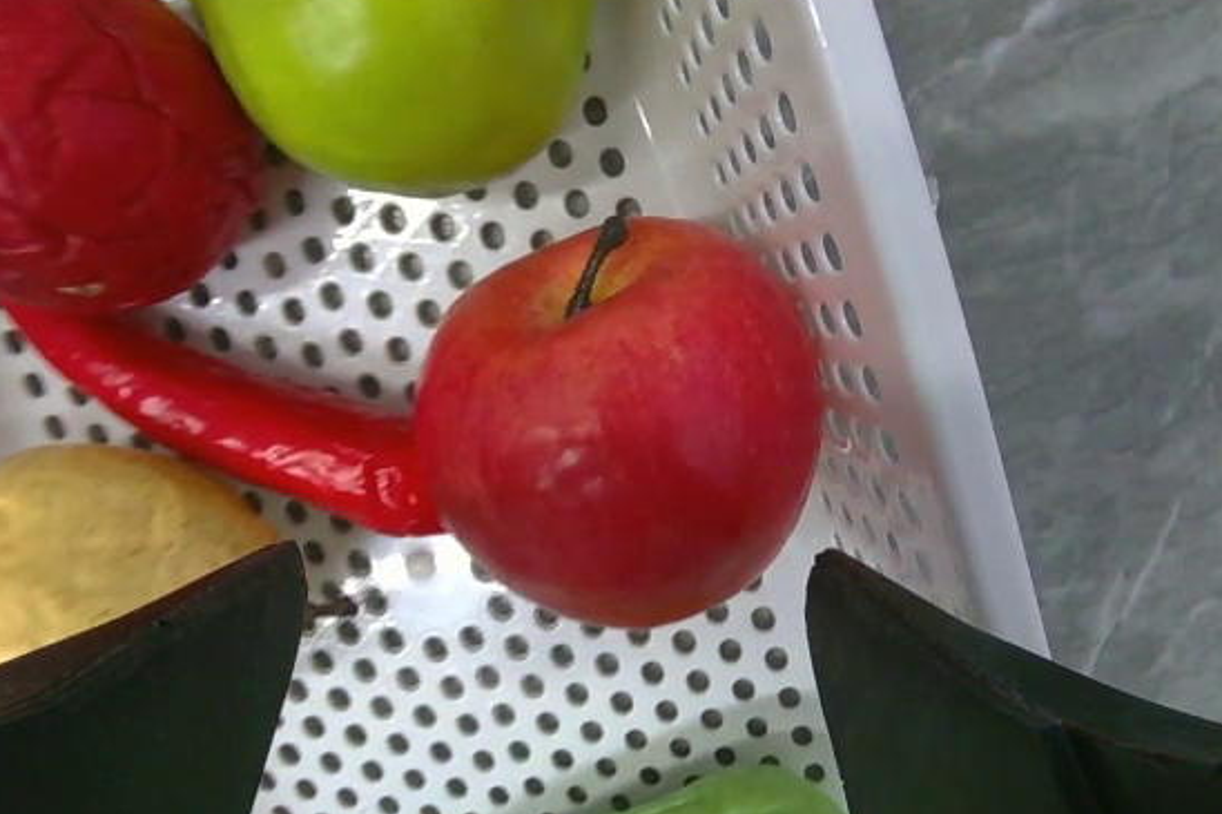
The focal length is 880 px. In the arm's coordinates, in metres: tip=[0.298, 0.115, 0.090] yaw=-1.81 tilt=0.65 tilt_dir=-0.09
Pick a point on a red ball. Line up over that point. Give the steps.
Red ball: pixel (63, 137)
Where the gripper would land: (548, 567)
Error right in the picture ≈ -0.084 m
Error up in the picture ≈ 0.072 m
Picture right, in the arm's axes = (cos(yaw), sin(yaw)) = (cos(-1.81), sin(-1.81)) = (-0.237, -0.972)
Picture up, in the arm's axes = (-sin(yaw), cos(yaw)) = (0.972, -0.237)
Move = error right × picture right + error up × picture up = -0.084 × (-0.237, -0.972) + 0.072 × (0.972, -0.237) = (0.090, 0.065) m
Goal = tip + move = (0.298, 0.115) + (0.090, 0.065) = (0.388, 0.180) m
Length of the move = √(0.090² + 0.065²) = 0.111 m
Lined up before the move (within 0.02 m)? 0.111 ≥ 0.02, so no
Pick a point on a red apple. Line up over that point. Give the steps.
Red apple: pixel (618, 415)
Where the gripper would land: (548, 567)
Error right in the picture ≈ 0.012 m
Error up in the picture ≈ 0.028 m
Picture right, in the arm's axes = (cos(yaw), sin(yaw)) = (cos(-1.81), sin(-1.81)) = (-0.237, -0.972)
Picture up, in the arm's axes = (-sin(yaw), cos(yaw)) = (0.972, -0.237)
Move = error right × picture right + error up × picture up = 0.012 × (-0.237, -0.972) + 0.028 × (0.972, -0.237) = (0.024, -0.018) m
Goal = tip + move = (0.298, 0.115) + (0.024, -0.018) = (0.322, 0.097) m
Length of the move = √(0.024² + (-0.018)²) = 0.030 m
Lined up before the move (within 0.02 m)? 0.030 ≥ 0.02, so no
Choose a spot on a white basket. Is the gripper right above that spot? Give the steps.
White basket: pixel (460, 723)
Where the gripper would land: (548, 567)
Error right in the picture ≈ -0.037 m
Error up in the picture ≈ -0.074 m
Picture right, in the arm's axes = (cos(yaw), sin(yaw)) = (cos(-1.81), sin(-1.81)) = (-0.237, -0.972)
Picture up, in the arm's axes = (-sin(yaw), cos(yaw)) = (0.972, -0.237)
Move = error right × picture right + error up × picture up = -0.037 × (-0.237, -0.972) + (-0.074) × (0.972, -0.237) = (-0.063, 0.054) m
Goal = tip + move = (0.298, 0.115) + (-0.063, 0.054) = (0.235, 0.169) m
Length of the move = √((-0.063)² + 0.054²) = 0.083 m
Lined up (within 0.02 m)? 0.083 ≥ 0.02, so no
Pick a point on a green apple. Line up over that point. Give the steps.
Green apple: pixel (400, 59)
Where the gripper would land: (548, 567)
Error right in the picture ≈ -0.025 m
Error up in the picture ≈ 0.083 m
Picture right, in the arm's axes = (cos(yaw), sin(yaw)) = (cos(-1.81), sin(-1.81)) = (-0.237, -0.972)
Picture up, in the arm's axes = (-sin(yaw), cos(yaw)) = (0.972, -0.237)
Move = error right × picture right + error up × picture up = -0.025 × (-0.237, -0.972) + 0.083 × (0.972, -0.237) = (0.087, 0.005) m
Goal = tip + move = (0.298, 0.115) + (0.087, 0.005) = (0.385, 0.120) m
Length of the move = √(0.087² + 0.005²) = 0.087 m
Lined up before the move (within 0.02 m)? 0.087 ≥ 0.02, so no
